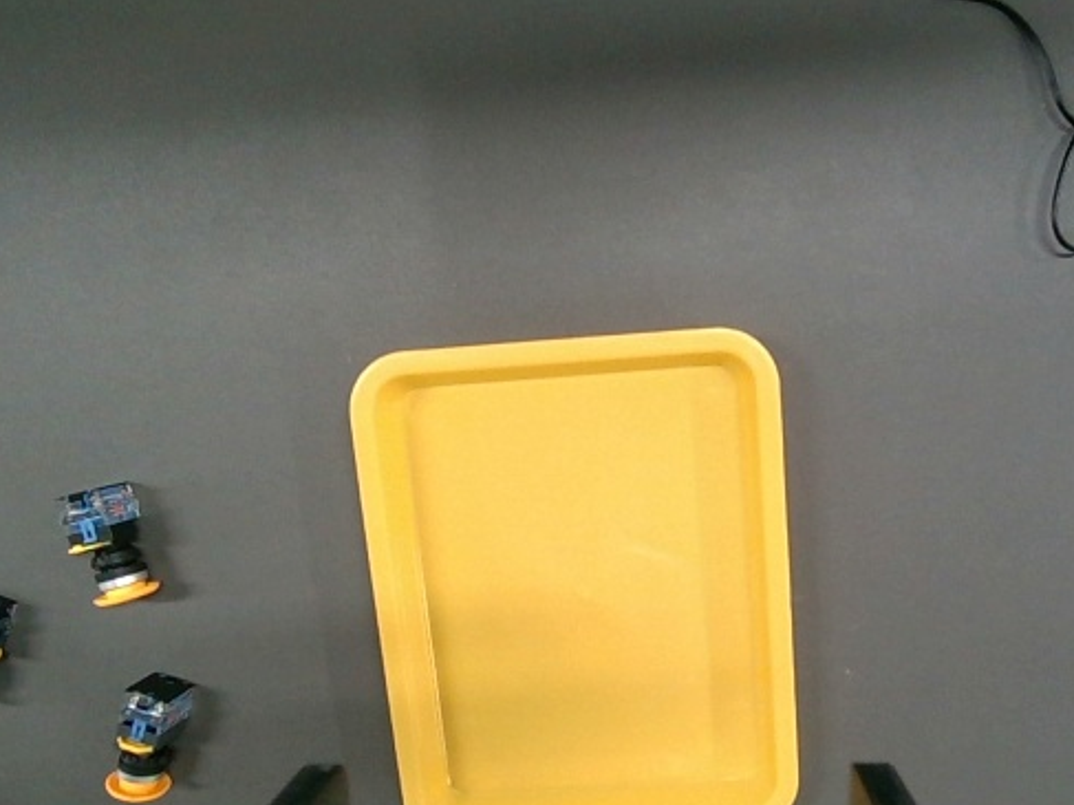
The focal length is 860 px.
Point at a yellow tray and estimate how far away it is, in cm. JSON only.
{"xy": [572, 495], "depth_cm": 56.2}
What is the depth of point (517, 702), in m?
0.589
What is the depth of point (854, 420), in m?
0.552
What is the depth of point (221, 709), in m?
0.598
